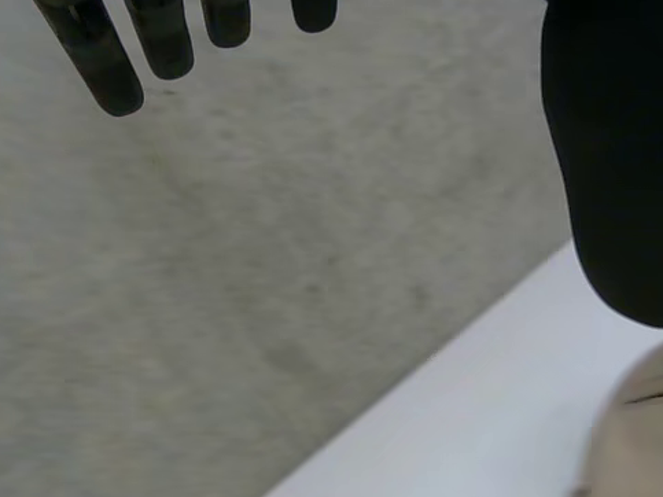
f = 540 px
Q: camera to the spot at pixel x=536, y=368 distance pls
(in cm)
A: 48.3
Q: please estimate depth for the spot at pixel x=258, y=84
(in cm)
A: 63.2
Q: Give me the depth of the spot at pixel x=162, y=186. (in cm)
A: 57.7
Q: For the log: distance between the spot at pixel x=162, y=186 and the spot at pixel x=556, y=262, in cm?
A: 50.6
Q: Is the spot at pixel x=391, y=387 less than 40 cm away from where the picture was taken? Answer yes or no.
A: No.
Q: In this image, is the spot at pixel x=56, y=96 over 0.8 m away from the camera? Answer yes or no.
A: No.
